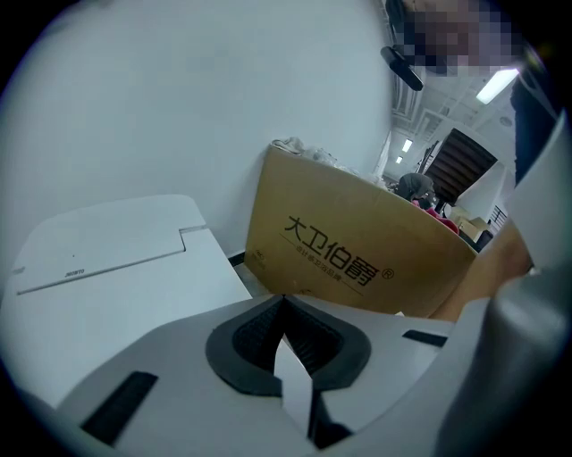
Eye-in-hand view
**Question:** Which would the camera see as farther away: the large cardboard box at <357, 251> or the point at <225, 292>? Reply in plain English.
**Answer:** I think the large cardboard box at <357, 251>.

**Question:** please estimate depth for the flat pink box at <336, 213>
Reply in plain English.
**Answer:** There isn't a flat pink box in this view.

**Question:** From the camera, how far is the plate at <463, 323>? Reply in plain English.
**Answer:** I don't see any plate in this image.

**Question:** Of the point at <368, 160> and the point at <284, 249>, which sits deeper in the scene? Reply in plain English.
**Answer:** It would be the point at <368, 160>.

